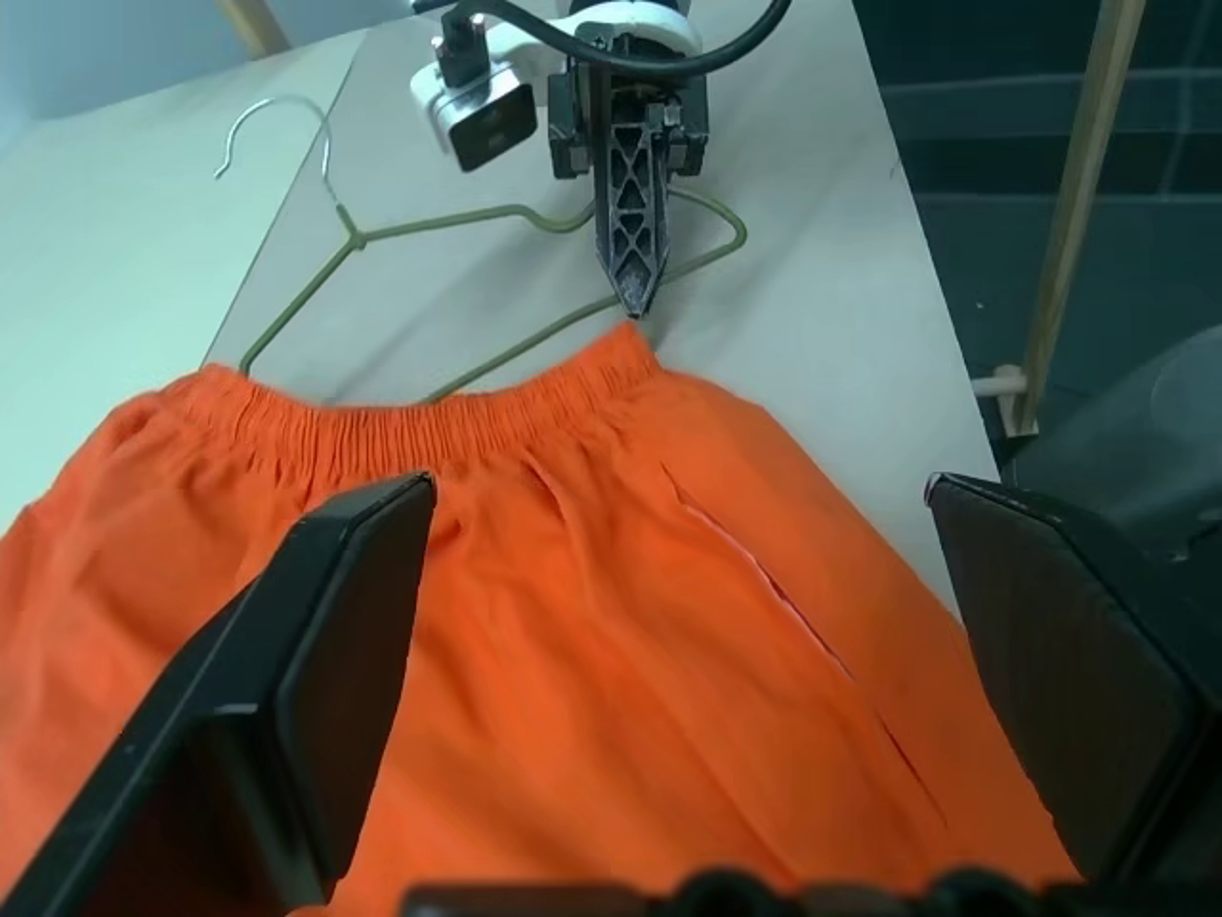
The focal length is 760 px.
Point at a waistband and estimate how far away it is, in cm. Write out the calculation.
Position in the image: (371, 444)
Edges: (206, 430), (630, 388)
Span in pixels = sqrt((630 - 206)**2 + (430 - 388)**2) = 426 px
True span ~ 17.9 cm
Depth = focal length * true span / span in pixels = 760 * 17.9 / 426 = 31.9 cm
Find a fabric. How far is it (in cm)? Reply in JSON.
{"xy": [680, 669], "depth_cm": 22.0}
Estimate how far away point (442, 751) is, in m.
0.220
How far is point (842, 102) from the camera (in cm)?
39.2
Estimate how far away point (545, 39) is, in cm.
25.7
